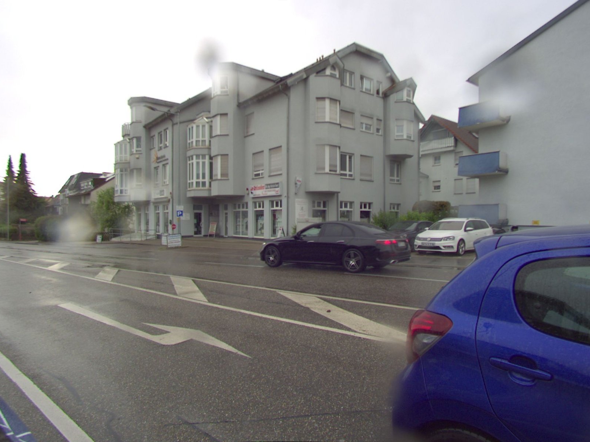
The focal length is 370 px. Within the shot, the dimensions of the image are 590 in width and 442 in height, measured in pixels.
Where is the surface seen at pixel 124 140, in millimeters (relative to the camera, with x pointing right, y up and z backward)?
(-16364, 7547, -34827)

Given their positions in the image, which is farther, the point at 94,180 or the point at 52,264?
the point at 94,180

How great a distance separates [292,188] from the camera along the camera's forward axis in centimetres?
2201

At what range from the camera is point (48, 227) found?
3824 centimetres

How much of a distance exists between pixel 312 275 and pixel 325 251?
1.02 metres

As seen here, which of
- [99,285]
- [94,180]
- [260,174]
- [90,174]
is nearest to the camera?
[99,285]

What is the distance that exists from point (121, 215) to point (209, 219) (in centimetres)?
1599

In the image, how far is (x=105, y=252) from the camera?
2212 centimetres

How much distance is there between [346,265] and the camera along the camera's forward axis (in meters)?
10.3

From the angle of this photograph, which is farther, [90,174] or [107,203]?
[90,174]

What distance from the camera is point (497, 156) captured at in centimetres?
1906

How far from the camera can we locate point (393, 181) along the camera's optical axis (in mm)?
32271

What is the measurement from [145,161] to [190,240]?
31.4ft

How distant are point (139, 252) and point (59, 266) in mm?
7450

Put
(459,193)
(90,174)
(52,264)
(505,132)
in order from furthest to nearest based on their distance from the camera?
(90,174) > (459,193) > (505,132) > (52,264)

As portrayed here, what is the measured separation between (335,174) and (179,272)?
1346cm

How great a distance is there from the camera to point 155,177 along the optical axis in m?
31.9

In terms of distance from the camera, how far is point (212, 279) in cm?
974

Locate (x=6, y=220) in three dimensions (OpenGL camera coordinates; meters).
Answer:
(-62.14, 0.12, -77.55)

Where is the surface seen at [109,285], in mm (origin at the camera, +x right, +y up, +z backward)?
(-4637, -1568, -9089)

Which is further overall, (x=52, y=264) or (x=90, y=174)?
(x=90, y=174)

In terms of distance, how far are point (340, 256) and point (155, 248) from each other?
16622 mm

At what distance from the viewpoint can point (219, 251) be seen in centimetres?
1918
